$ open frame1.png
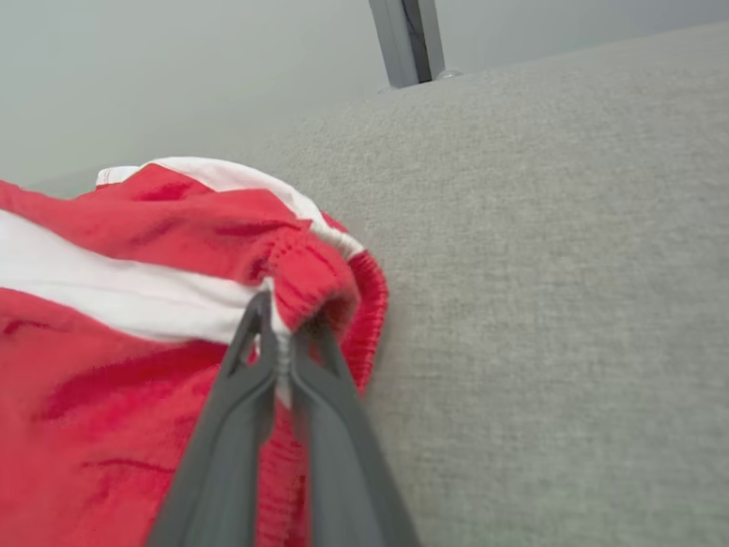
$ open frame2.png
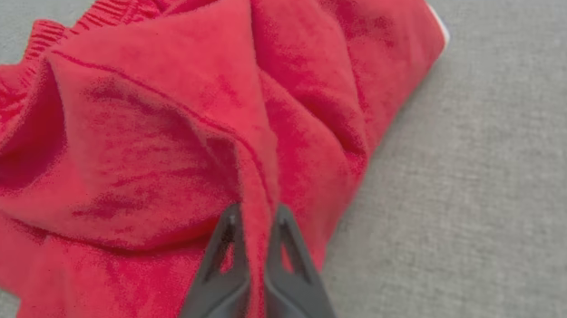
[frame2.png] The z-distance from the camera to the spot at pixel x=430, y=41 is 19.3 cm.
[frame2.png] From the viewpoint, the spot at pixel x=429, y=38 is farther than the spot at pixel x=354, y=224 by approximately 4.4 cm.
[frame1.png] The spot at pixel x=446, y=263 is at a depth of 17.9 cm.
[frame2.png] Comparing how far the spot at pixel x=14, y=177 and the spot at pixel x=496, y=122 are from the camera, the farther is the spot at pixel x=496, y=122.
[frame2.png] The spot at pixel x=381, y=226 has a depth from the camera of 14.5 cm.
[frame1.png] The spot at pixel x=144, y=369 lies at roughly 12.8 cm from the camera.
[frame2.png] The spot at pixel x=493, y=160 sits 16.3 cm from the camera.
